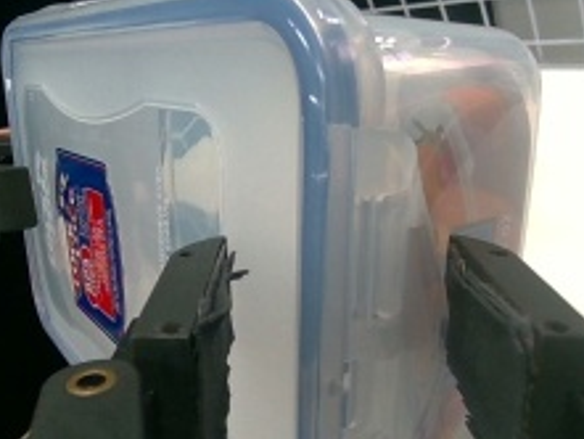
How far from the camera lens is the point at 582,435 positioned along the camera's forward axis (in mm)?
68

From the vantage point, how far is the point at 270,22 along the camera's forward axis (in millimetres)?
87

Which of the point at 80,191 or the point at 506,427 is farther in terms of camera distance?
the point at 80,191

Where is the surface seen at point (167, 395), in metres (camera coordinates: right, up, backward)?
(-0.015, -0.022, -0.071)

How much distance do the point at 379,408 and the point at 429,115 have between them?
0.163 ft

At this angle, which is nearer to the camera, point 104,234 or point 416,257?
point 416,257

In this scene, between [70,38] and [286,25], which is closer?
[286,25]

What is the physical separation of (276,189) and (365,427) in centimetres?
4.2

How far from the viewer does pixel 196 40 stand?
0.354 ft

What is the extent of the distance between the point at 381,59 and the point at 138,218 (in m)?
0.109

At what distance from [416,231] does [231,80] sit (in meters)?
0.040

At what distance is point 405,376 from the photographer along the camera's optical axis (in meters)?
0.099

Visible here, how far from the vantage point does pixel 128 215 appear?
0.178 metres

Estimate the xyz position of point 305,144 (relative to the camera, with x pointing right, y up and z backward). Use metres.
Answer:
(0.002, 0.011, -0.084)

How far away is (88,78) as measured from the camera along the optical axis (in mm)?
182

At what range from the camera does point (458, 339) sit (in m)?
0.092

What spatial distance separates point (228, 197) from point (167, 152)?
0.038m

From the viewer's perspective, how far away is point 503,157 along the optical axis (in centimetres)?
11.8

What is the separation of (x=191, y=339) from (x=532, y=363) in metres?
0.042

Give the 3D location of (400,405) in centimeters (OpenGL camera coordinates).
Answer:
(1.9, -3.3, -10.1)

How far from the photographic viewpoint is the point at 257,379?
10.8 cm
